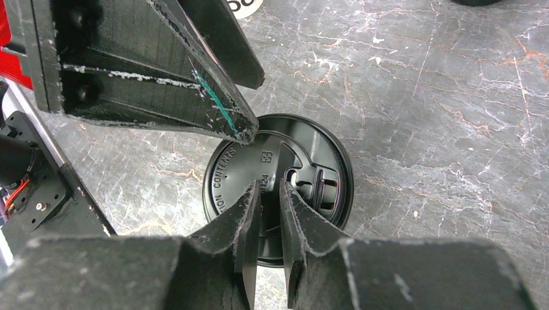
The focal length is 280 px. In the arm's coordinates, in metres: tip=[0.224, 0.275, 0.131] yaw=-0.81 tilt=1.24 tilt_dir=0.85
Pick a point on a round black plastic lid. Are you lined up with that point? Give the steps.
Round black plastic lid: at (296, 153)
Going straight down, the gripper lands at: (272, 188)
Offset right in the image: about 0.014 m
Offset up in the image: about 0.020 m
Image right, in the arm's axes = (cos(yaw), sin(yaw)) = (cos(-0.81), sin(-0.81)) = (0.689, -0.724)
Image up, in the arm's axes = (-sin(yaw), cos(yaw)) = (0.724, 0.689)
Move = offset right * image right + offset up * image up = 0.014 * (0.689, -0.724) + 0.020 * (0.724, 0.689) = (0.024, 0.004) m
Goal = tip + move = (0.224, 0.275) + (0.024, 0.004) = (0.248, 0.279) m
Length of the move = sqrt(0.024^2 + 0.004^2) = 0.024 m
Lined up (within 0.02 m)? 0.024 >= 0.02, so no
